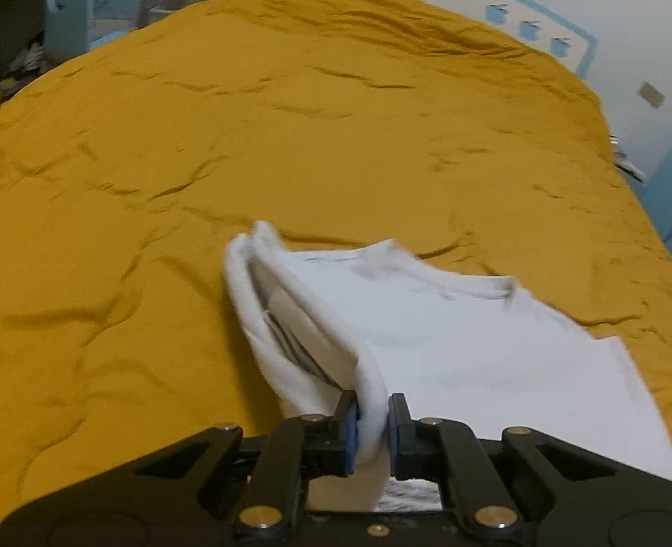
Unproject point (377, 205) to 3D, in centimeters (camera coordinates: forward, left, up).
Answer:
(53.7, -5.6, 9.4)

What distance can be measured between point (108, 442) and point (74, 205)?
0.989 feet

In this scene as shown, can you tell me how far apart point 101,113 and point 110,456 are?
539 millimetres

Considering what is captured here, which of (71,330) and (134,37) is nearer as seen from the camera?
(71,330)

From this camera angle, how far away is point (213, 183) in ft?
1.587

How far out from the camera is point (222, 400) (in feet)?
0.822

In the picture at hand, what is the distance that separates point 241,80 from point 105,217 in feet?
1.588

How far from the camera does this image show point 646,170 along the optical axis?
1.678 m

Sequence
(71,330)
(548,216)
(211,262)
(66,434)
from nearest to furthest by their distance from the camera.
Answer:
(66,434), (71,330), (211,262), (548,216)

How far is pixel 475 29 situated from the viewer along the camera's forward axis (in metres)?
1.292

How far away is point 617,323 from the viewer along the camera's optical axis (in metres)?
0.503

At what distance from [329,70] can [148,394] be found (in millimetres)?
923

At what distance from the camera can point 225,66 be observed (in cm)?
75.3

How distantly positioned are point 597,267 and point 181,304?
65.8 centimetres

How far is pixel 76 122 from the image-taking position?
1.564 feet

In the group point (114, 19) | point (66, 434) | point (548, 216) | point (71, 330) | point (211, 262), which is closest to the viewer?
point (66, 434)

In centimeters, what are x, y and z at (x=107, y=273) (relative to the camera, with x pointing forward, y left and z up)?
(30.5, 19.9, 0.3)

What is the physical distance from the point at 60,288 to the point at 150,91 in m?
0.481

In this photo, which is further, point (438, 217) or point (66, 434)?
point (438, 217)

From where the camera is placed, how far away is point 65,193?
382 millimetres

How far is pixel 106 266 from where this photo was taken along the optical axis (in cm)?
31.2

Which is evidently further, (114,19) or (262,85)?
(114,19)

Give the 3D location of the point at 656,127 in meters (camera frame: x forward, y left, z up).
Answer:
(1.514, -1.689, 0.838)
